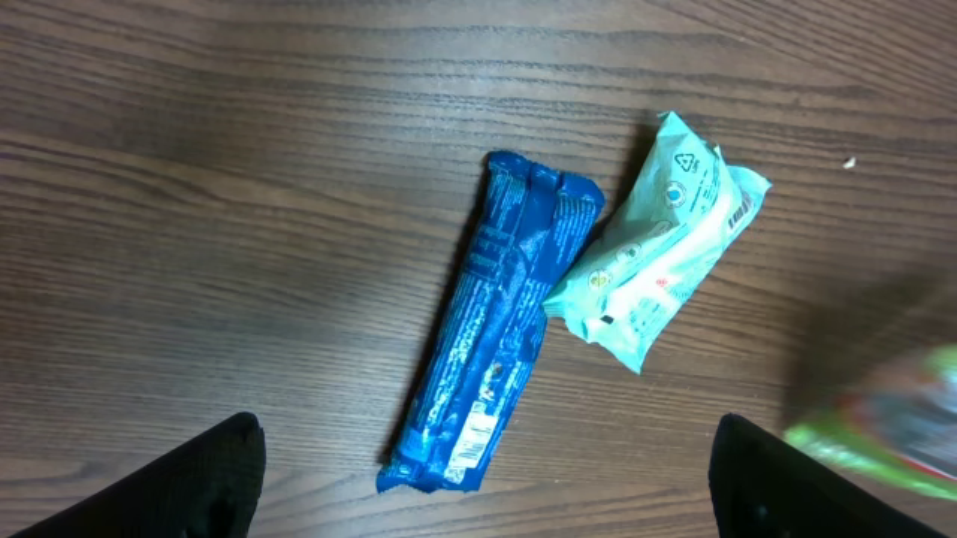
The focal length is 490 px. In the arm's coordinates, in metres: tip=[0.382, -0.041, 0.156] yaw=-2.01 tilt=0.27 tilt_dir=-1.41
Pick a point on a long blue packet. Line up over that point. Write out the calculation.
Long blue packet: at (543, 201)
Where the gripper would land: (407, 242)
Offset right in the picture ≈ 0.065 m
Offset up in the picture ≈ 0.023 m
Picture right, in the arm's axes = (cos(yaw), sin(yaw)) = (cos(-2.01), sin(-2.01)) = (-0.425, -0.905)
Picture up, in the arm's axes = (-sin(yaw), cos(yaw)) = (0.905, -0.425)
Move = offset right * picture right + offset up * picture up = 0.065 * (-0.425, -0.905) + 0.023 * (0.905, -0.425) = (-0.007, -0.069) m
Target = tip + move = (0.382, -0.041) + (-0.007, -0.069) = (0.375, -0.110) m
Length of the move = sqrt((-0.007)^2 + (-0.069)^2) = 0.069 m
Lined up before moving (within 0.02 m)? 0.069 >= 0.02, so no
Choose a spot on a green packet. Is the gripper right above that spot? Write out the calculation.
Green packet: at (685, 214)
Where the gripper would land: (407, 242)
Offset right in the picture ≈ 0.127 m
Offset up in the picture ≈ 0.018 m
Picture right, in the arm's axes = (cos(yaw), sin(yaw)) = (cos(-2.01), sin(-2.01)) = (-0.425, -0.905)
Picture up, in the arm's axes = (-sin(yaw), cos(yaw)) = (0.905, -0.425)
Move = offset right * picture right + offset up * picture up = 0.127 * (-0.425, -0.905) + 0.018 * (0.905, -0.425) = (-0.038, -0.123) m
Target = tip + move = (0.382, -0.041) + (-0.038, -0.123) = (0.344, -0.164) m
Length of the move = sqrt((-0.038)^2 + (-0.123)^2) = 0.129 m
Lined up (within 0.02 m)? 0.129 >= 0.02, so no
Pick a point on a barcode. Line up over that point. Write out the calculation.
Barcode: at (745, 199)
Where the gripper would land: (407, 242)
Offset right in the picture ≈ 0.171 m
Offset up in the picture ≈ 0.022 m
Picture right, in the arm's axes = (cos(yaw), sin(yaw)) = (cos(-2.01), sin(-2.01)) = (-0.425, -0.905)
Picture up, in the arm's axes = (-sin(yaw), cos(yaw)) = (0.905, -0.425)
Move = offset right * picture right + offset up * picture up = 0.171 * (-0.425, -0.905) + 0.022 * (0.905, -0.425) = (-0.053, -0.164) m
Target = tip + move = (0.382, -0.041) + (-0.053, -0.164) = (0.329, -0.205) m
Length of the move = sqrt((-0.053)^2 + (-0.164)^2) = 0.172 m
Lined up before moving (within 0.02 m)? 0.172 >= 0.02, so no
